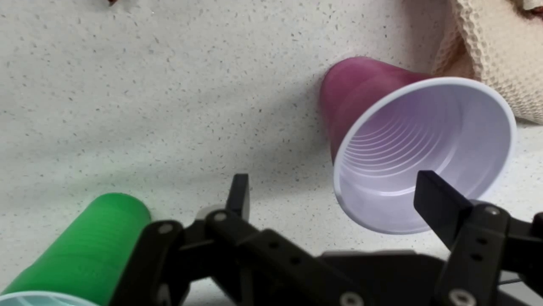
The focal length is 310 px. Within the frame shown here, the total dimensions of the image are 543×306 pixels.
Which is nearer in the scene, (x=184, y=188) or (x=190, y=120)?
(x=190, y=120)

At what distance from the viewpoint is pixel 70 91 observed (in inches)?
9.75

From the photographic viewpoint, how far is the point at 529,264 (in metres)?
0.11

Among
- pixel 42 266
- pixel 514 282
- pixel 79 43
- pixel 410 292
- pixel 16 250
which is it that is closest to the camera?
pixel 410 292

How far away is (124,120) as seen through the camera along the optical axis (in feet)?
0.86

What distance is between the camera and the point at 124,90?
250 mm

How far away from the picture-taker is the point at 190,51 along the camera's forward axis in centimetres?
23.7

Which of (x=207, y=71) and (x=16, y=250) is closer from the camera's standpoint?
(x=207, y=71)

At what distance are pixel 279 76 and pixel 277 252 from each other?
0.19 metres

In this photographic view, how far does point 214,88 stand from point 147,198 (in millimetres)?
134

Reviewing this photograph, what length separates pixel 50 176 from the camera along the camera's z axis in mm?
286

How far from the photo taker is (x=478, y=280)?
7.4cm

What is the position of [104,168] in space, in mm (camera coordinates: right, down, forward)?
(-155, 14, 285)

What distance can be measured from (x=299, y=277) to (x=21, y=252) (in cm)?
38.0

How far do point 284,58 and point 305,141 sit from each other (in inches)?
3.06

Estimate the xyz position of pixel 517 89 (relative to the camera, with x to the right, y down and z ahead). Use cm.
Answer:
(17.1, -4.4, 21.7)

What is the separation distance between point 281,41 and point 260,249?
0.19m

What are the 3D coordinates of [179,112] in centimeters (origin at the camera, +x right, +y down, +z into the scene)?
(-7.9, -3.4, 26.2)

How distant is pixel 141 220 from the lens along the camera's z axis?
28.4 cm

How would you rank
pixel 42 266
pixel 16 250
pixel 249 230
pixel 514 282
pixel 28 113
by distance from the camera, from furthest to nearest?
pixel 514 282 → pixel 16 250 → pixel 28 113 → pixel 42 266 → pixel 249 230

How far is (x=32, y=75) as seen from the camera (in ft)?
0.79

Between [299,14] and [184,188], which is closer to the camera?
[299,14]

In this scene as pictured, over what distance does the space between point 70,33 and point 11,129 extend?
0.343ft
